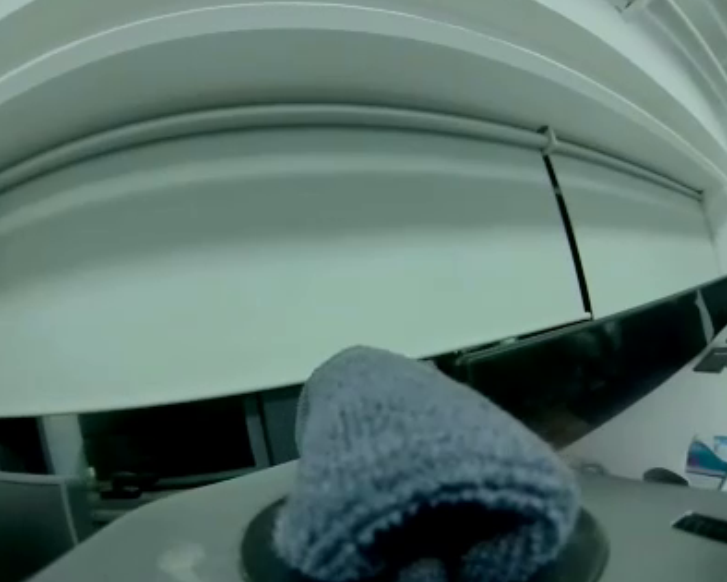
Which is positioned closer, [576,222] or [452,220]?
[452,220]

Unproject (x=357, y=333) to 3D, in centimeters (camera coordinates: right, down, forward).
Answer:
(-1.3, 8.1, 53.2)

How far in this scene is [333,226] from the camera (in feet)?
1.853

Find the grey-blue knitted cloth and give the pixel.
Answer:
(416,462)

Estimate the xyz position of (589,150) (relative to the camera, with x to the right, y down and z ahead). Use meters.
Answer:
(0.798, -0.532, 0.758)

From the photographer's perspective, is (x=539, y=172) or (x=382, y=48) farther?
(x=539, y=172)

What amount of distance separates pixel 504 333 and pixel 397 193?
1.334 feet

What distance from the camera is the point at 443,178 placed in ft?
2.094

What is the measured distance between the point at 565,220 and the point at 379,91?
0.639m

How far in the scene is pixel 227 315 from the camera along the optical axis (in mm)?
497

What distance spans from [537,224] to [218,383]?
2.773 ft

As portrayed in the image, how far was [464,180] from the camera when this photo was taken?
64.9cm

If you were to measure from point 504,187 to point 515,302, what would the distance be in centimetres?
31.8

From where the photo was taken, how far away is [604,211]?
75.3cm

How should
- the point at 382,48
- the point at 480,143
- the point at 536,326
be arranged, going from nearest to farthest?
the point at 382,48 → the point at 536,326 → the point at 480,143

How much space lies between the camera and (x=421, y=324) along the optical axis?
558 mm

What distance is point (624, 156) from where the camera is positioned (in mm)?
803

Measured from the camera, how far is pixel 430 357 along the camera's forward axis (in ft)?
1.782
